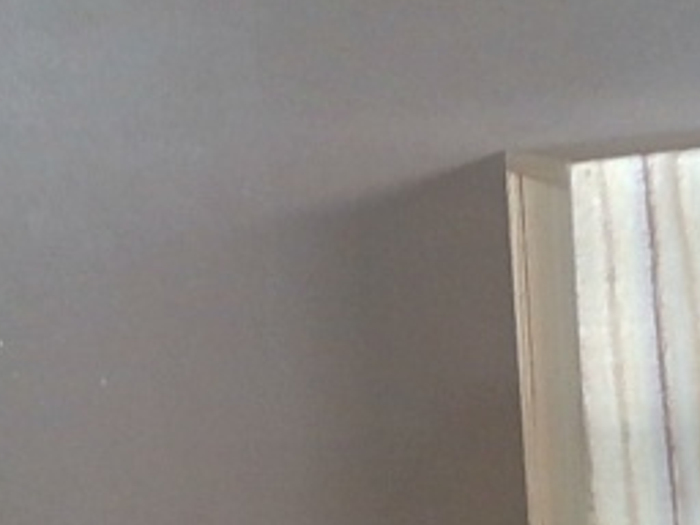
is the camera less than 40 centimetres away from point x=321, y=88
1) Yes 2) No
2) No
